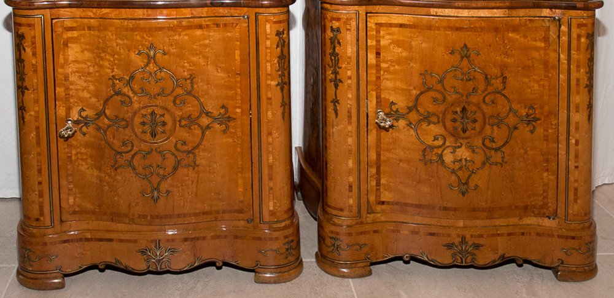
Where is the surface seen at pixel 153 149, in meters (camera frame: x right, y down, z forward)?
(-0.35, 0.00, 2.18)

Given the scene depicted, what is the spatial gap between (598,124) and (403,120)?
1031 millimetres

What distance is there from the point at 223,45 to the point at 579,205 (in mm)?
896

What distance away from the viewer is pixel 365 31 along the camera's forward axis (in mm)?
2141

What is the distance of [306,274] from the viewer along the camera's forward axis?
92.9 inches

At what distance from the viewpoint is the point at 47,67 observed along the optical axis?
2.10 metres

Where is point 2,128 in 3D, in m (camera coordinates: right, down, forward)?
(-0.90, -0.06, 2.87)

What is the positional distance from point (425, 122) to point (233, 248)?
534 mm

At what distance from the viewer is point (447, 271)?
7.80 feet

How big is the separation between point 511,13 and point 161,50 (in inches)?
30.2

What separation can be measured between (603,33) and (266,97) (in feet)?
4.02

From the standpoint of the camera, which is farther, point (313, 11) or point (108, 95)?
point (313, 11)

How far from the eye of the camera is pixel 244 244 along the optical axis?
2.27 metres

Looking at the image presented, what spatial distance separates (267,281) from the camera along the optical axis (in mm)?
2295

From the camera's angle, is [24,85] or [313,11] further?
[313,11]

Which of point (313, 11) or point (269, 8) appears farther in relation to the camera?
point (313, 11)

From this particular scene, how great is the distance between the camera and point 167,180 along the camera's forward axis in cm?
220

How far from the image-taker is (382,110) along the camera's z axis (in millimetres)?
2195

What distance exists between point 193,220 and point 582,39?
3.17 ft

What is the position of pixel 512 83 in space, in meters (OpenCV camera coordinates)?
(0.46, -0.15, 2.16)

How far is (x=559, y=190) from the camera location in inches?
87.9
